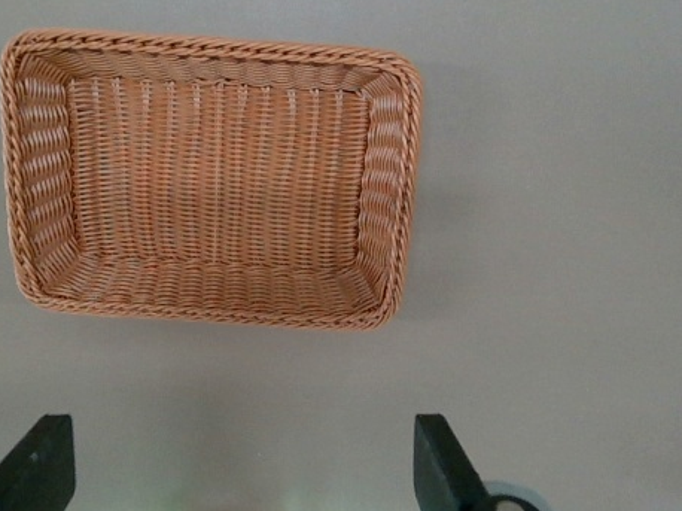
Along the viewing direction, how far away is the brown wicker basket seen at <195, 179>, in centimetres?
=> Approx. 55.0 centimetres
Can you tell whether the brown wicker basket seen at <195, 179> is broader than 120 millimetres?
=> Yes
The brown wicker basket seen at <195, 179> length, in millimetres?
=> Approx. 343 millimetres
